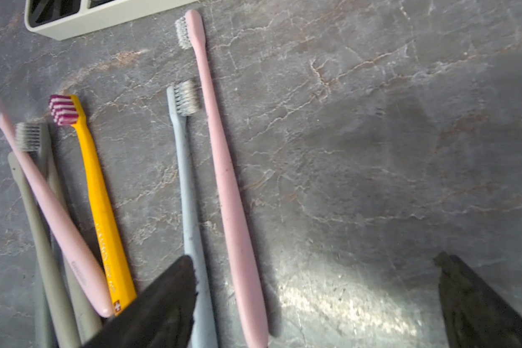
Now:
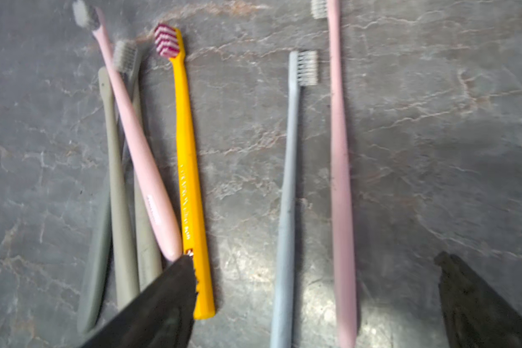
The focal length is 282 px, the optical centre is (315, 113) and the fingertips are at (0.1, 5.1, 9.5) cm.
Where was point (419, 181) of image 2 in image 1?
[297, 174]
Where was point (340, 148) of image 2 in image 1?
[222, 165]
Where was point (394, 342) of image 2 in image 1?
[304, 332]
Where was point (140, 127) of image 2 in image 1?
[59, 198]
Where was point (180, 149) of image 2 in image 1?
[94, 209]
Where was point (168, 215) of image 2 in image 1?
[95, 275]
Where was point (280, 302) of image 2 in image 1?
[198, 326]
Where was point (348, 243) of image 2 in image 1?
[244, 251]
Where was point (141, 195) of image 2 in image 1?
[67, 263]
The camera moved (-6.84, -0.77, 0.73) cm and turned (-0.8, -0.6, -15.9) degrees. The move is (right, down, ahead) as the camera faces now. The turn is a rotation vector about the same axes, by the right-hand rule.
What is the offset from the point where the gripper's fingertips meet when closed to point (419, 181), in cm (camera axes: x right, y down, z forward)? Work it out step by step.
In image 1: (297, 174)
Lens distortion: small
Without the rotation = (297, 174) rotated by (0.8, 0.6, 15.9) degrees = (285, 163)
Shift in x = 285 − 419 = -134 px
Pixels from centre = 285 − 315 = -30 px
Depth = (focal length × move right − pixels from centre × move ahead) ÷ shift = (282 × (-6.84) − (-30) × 0.73) ÷ (-134) = (-1928.88 − (-21.9)) ÷ (-134) = -1906.98 ÷ (-134) = 14.2 cm
Right of the camera ≈ 5.3 cm
Down from the camera ≈ 3.2 cm
Offset = (right, down, depth) − fingertips = (5.3, 3.2, 14.2) − (0.1, 5.1, 9.5) = (5.2, -1.9, 4.7) cm
Between the fingers? no
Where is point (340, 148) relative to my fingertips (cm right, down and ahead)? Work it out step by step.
In image 1: (222, 165)
Lens distortion: small
Without the rotation = (222, 165) rotated by (0.8, 0.6, 15.9) degrees = (215, 134)
Shift in x = 215 − 340 = -125 px
Pixels from centre = 215 − 315 = -100 px
Depth = (focal length × move right − pixels from centre × move ahead) ÷ shift = (282 × (-6.84) − (-100) × 0.73) ÷ (-125) = (-1928.88 − (-73)) ÷ (-125) = -1855.88 ÷ (-125) = 14.8 cm
Right of the camera = (x − centre x) × depth ÷ focal length = (340 − 315) × 14.8 ÷ 282 = 1.3 cm
Down from the camera = (y − centre y) × depth ÷ focal length = (148 − 113) × 14.8 ÷ 282 = 1.8 cm
Offset = (right, down, depth) − fingertips = (1.3, 1.8, 14.8) − (0.1, 5.1, 9.5) = (1.2, -3.3, 5.3) cm
Between the fingers? no
